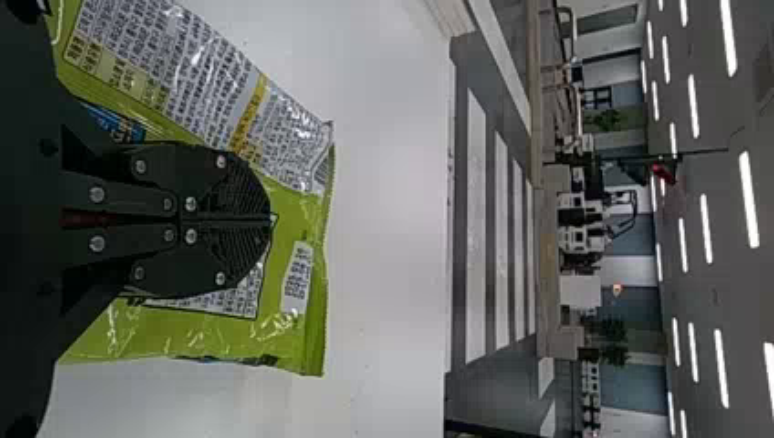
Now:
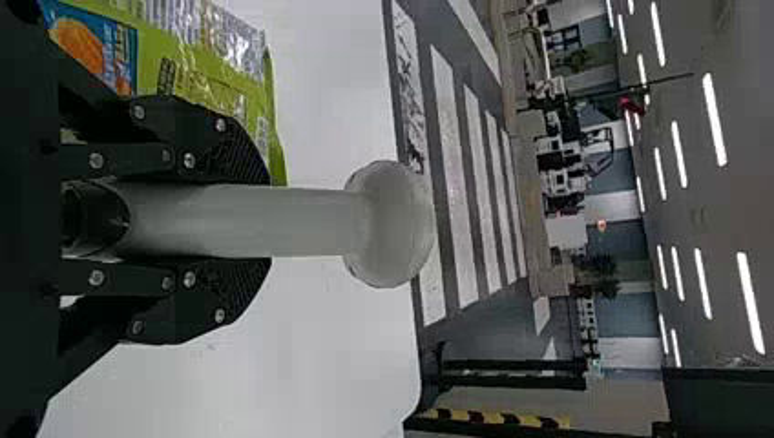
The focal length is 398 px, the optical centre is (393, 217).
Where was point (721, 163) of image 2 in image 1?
[753, 245]
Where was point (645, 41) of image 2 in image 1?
[679, 111]
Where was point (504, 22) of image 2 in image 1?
[540, 76]
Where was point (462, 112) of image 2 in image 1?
[491, 159]
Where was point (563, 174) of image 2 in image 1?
[582, 231]
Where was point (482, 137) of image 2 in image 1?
[507, 186]
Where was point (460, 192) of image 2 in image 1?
[480, 240]
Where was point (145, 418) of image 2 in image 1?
out of view
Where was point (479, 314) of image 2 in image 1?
[484, 370]
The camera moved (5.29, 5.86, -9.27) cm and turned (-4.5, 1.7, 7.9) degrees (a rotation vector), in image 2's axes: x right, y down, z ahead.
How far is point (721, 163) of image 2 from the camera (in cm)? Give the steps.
In image 1: (753, 245)
Lens distortion: small
Corrected for the turn = (753, 245) rotated by (4.5, -1.7, -7.9) degrees = (731, 166)
Disparity in x = 731 - 721 = 10 px
Pixels from centre = 731 - 393 = 338 px
Depth = (focal length · move right - pixels from centre · move ahead) / disparity = (398 · 5.29 - 338 · (-9.27)) / 10 = (2105.42 - (-3133.26)) / 10 = 5238.68 / 10 = 523.9 cm
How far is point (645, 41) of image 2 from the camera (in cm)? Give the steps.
In image 1: (679, 111)
Lens distortion: small
Corrected for the turn = (679, 111) rotated by (4.5, -1.7, -7.9) degrees = (650, 41)
Disparity in x = 650 - 645 = 5 px, too small to triangulate
Depth ≈ 861.1 cm
